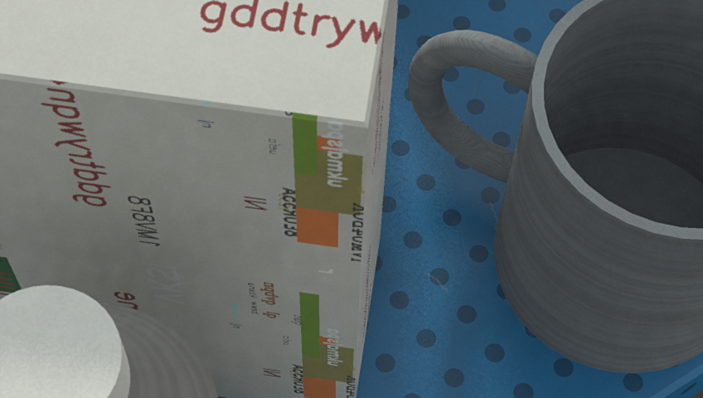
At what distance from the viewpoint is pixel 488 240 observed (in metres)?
0.441

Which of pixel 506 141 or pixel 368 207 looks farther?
pixel 506 141

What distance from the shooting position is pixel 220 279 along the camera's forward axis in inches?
13.32

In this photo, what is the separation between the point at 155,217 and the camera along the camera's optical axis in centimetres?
31.3

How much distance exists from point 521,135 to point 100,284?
11.7 centimetres

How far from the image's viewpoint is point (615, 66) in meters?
0.409

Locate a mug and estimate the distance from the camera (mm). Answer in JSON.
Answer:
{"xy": [623, 148], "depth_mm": 452}

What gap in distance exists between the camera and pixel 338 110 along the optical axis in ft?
0.873

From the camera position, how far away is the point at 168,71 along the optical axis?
0.884 feet

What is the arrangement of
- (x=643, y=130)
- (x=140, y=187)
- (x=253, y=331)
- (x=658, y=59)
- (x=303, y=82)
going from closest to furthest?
(x=303, y=82)
(x=140, y=187)
(x=253, y=331)
(x=658, y=59)
(x=643, y=130)

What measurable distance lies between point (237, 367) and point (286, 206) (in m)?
0.104

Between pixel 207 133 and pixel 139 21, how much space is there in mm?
26

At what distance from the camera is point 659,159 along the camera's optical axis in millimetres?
450

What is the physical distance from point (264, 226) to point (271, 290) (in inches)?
1.36

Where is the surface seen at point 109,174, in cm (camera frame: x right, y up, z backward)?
(-5.1, 0.5, -29.8)

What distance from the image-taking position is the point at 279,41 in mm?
273

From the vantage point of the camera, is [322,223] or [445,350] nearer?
[322,223]

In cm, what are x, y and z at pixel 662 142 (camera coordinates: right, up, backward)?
(9.8, 1.8, -44.3)
